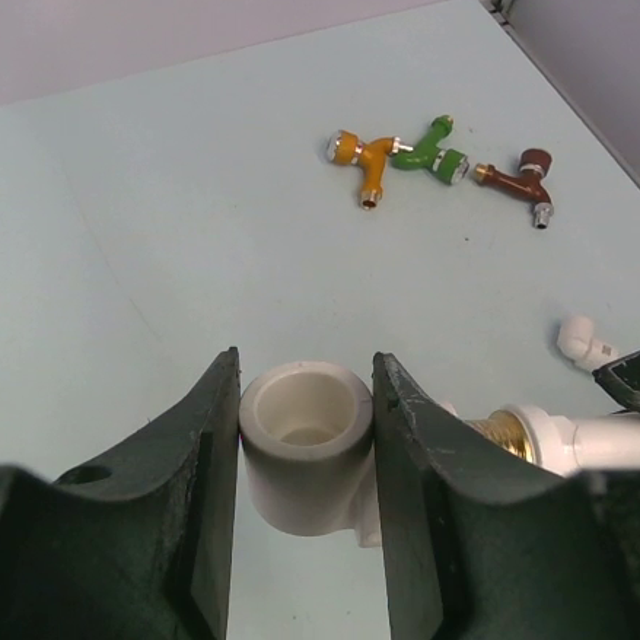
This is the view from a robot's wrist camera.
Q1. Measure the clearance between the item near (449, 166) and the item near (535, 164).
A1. 1.0 cm.

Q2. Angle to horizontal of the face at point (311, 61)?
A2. 0°.

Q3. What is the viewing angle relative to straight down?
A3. 25°.

